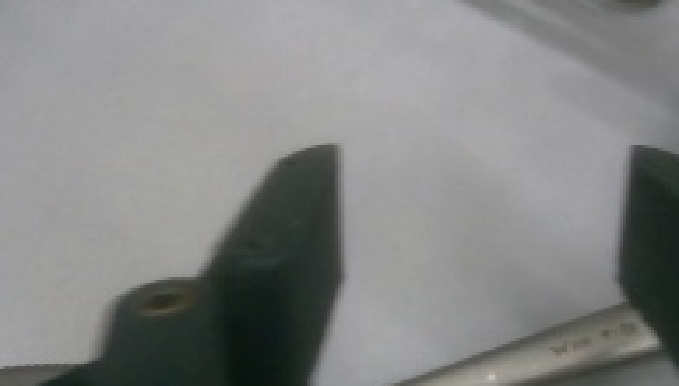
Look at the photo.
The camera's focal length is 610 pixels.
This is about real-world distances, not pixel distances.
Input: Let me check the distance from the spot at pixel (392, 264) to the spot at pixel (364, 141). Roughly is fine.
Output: Roughly 39 mm
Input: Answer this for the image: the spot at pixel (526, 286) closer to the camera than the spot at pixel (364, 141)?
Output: Yes
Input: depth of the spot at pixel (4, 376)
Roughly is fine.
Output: Roughly 173 mm
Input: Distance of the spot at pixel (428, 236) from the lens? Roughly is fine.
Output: Roughly 155 mm
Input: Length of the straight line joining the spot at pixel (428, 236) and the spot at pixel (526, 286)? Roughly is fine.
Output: Roughly 28 mm
